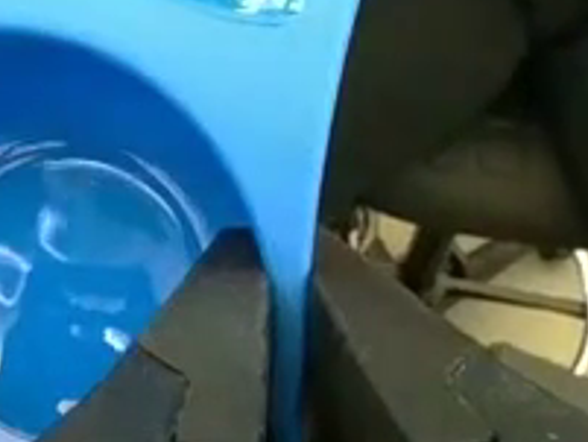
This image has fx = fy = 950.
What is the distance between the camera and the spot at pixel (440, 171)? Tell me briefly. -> I'd say 773 mm.
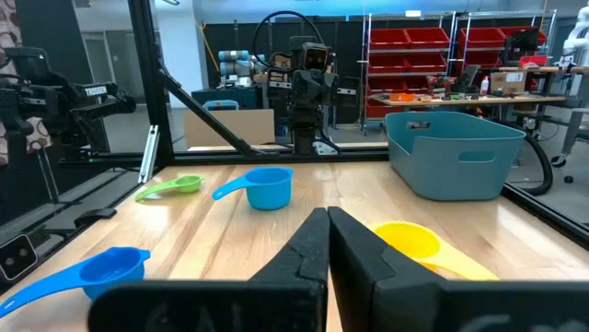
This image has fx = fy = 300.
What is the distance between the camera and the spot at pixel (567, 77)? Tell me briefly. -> I'd say 2964 mm.
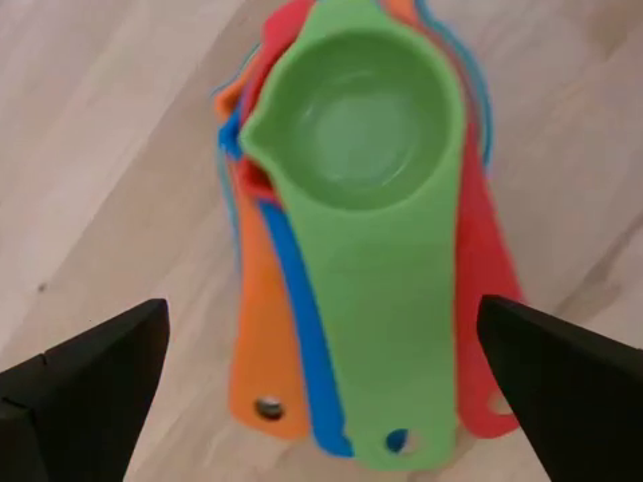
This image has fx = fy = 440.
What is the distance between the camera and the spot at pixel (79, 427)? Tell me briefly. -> I'd say 66 mm.
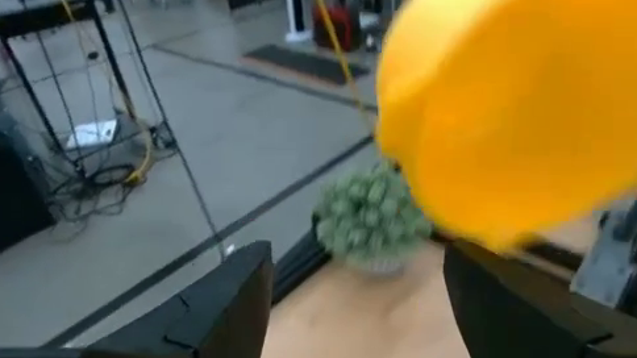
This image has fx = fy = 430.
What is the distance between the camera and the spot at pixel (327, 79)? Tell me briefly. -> I'd say 3545 mm.
